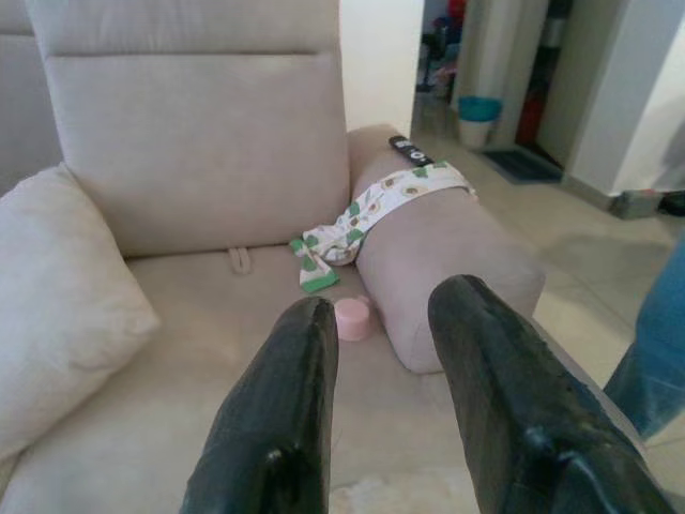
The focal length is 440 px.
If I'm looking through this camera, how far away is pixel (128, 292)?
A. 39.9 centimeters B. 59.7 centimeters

B. 59.7 centimeters

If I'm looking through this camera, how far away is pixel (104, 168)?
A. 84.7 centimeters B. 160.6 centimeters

A. 84.7 centimeters

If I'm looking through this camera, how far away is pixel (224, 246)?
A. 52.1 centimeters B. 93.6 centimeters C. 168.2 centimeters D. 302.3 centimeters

B. 93.6 centimeters

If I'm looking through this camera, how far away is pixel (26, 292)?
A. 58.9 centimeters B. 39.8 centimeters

A. 58.9 centimeters

